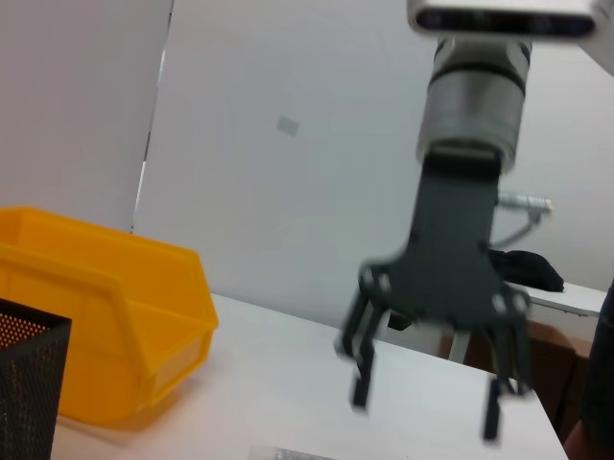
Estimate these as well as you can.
Prompt: How far back from the lens is point (110, 372) in cm? No need to be exact. Number only.
Response: 42

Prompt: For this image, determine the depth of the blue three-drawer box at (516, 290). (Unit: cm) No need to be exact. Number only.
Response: Not found.

